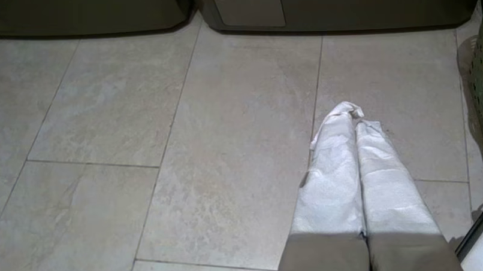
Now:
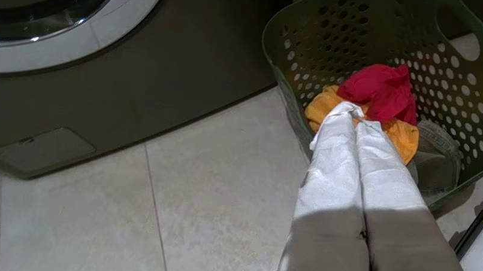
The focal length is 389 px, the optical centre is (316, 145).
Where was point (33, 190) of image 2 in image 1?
[222, 42]
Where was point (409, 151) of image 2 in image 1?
out of view
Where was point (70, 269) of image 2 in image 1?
[234, 112]
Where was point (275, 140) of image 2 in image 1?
[439, 73]
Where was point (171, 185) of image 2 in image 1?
[335, 77]
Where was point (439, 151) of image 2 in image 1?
out of view
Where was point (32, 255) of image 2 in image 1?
[209, 91]
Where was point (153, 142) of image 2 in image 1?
[329, 38]
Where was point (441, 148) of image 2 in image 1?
out of view
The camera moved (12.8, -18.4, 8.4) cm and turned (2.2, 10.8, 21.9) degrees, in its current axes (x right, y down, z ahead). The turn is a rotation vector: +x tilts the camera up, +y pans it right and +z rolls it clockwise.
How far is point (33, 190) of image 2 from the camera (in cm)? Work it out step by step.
Match in image 1: (222, 42)
Lens distortion: small
Corrected for the turn = (222, 42) rotated by (-2.2, -10.8, -21.9) degrees = (110, 110)
Shift in y = 110 − 190 = -80 px
Pixels from centre = 110 − 145 = -35 px
Depth = (focal length × move down − pixels from centre × move ahead) / shift = (389 × (-18.4) − (-35) × 8.4) / (-80) = (-7157.6 − (-294)) / (-80) = -6863.6 / (-80) = 85.8 cm
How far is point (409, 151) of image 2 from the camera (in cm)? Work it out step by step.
Match in image 1: out of view, so can't triangulate
Estimated depth ≈ 69.5 cm
